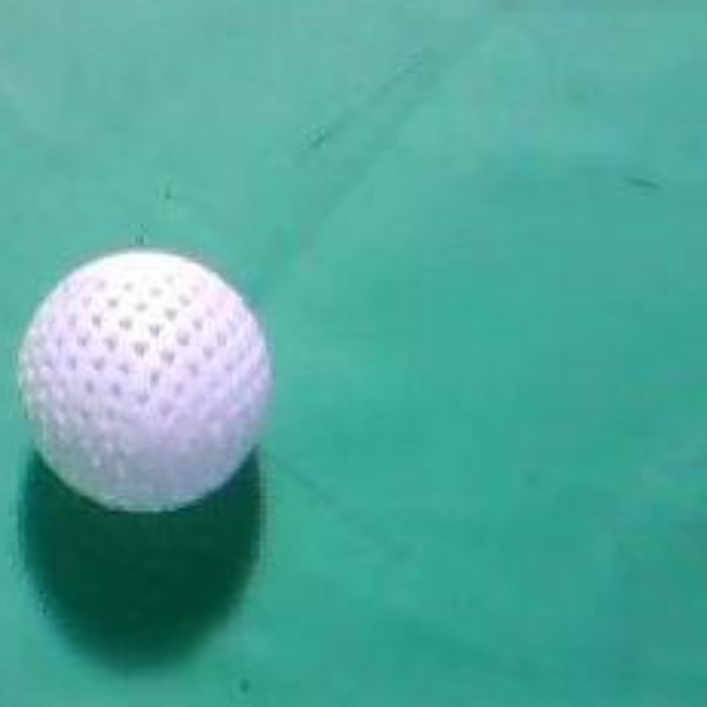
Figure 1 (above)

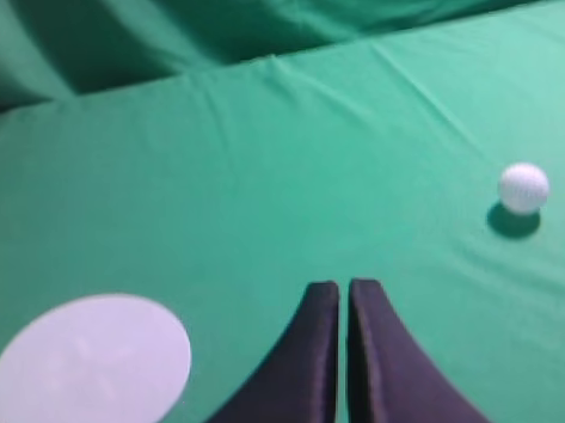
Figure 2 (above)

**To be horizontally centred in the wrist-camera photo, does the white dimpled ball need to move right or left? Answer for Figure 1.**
Right

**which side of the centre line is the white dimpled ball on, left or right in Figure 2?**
Right

